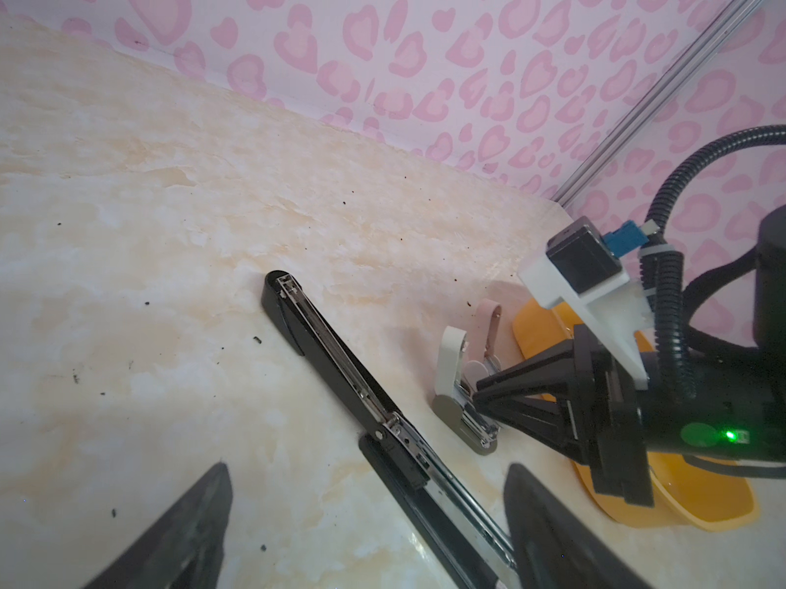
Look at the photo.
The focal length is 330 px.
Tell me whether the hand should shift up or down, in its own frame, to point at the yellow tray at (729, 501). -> down
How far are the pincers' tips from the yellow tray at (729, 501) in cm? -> 42.5 cm
